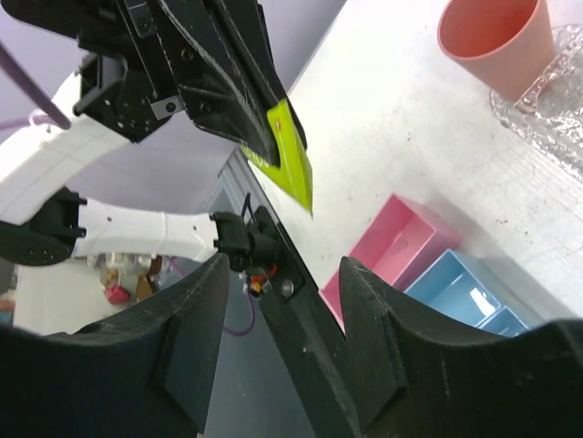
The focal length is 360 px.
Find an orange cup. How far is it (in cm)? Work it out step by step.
Position in the image: (505, 66)
Endpoints: (443, 50), (554, 50)
Size in pixels = 554 - 443 = 111 px
Physical size: about 10.4 cm
Distance = focal length * physical size / size in pixels = 360 * 10.4 / 111 = 33.7 cm
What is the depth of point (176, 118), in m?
0.73
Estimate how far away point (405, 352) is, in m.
0.07
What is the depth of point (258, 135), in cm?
16.4
